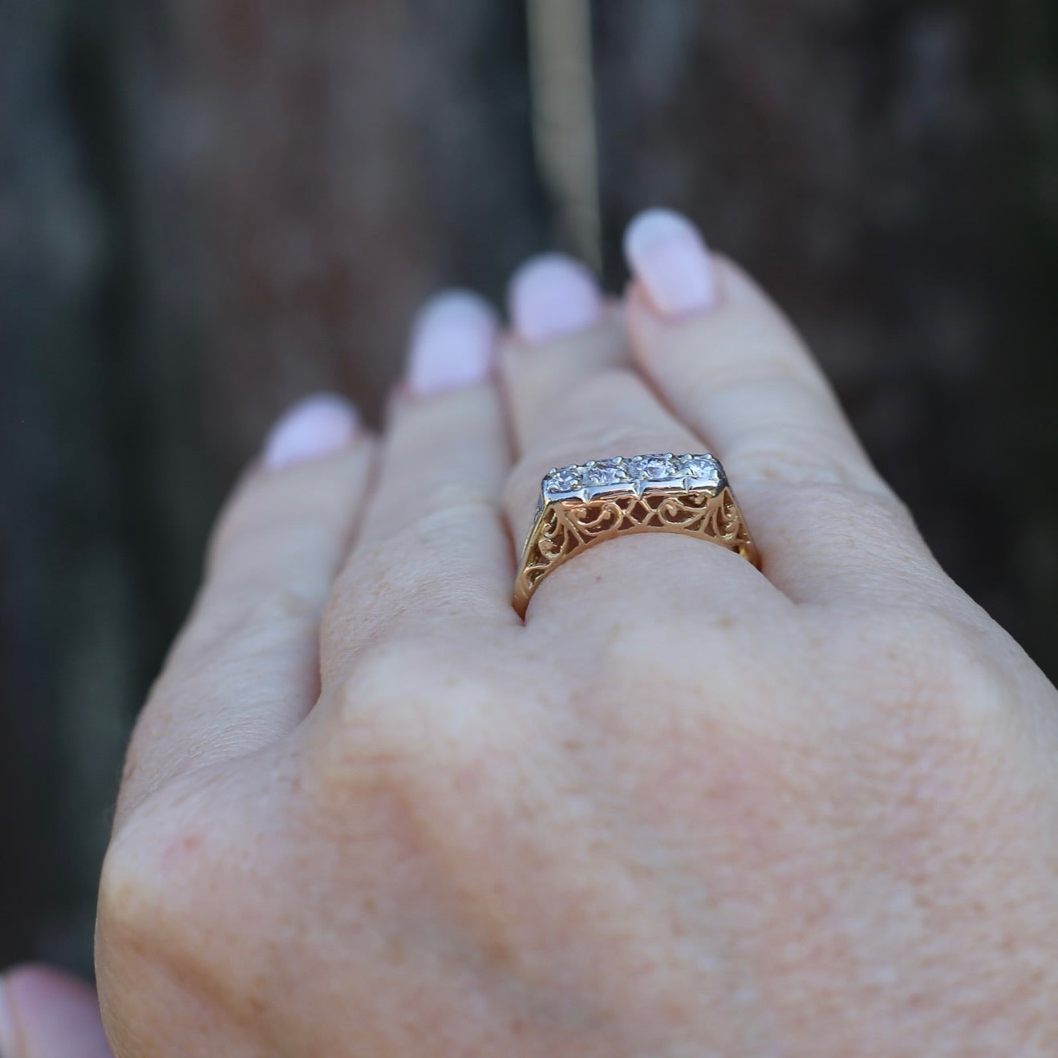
What's the distance from my viewpoint to the white gold setting? Reply in plain English.
Maybe 132 millimeters.
The white gold setting seen at column 635, row 477 is how far from the surface at column 980, row 713? Reply in plain English.
Estimated: 34 millimeters.
What's the camera's distance to the gold ring seen at column 629, row 510? Reply in plain English.
Approximately 131 millimeters.
What's the camera depth reading for the surface at column 756, row 855? Reply in plain English.
Approximately 115 millimeters.
What's the depth of the surface at column 674, row 731 in this frame? Reply in plain English.
Depth: 115 millimeters.
